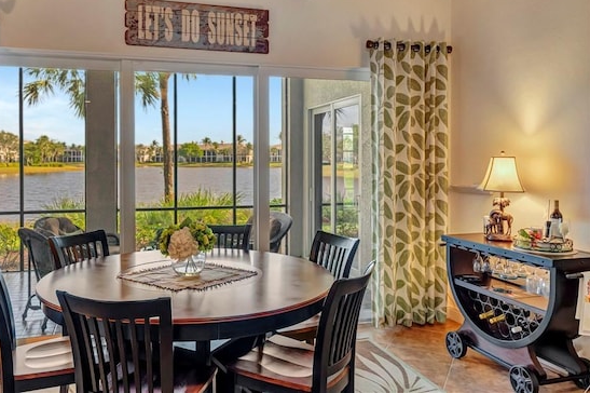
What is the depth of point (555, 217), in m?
2.879
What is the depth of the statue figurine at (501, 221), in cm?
337.1
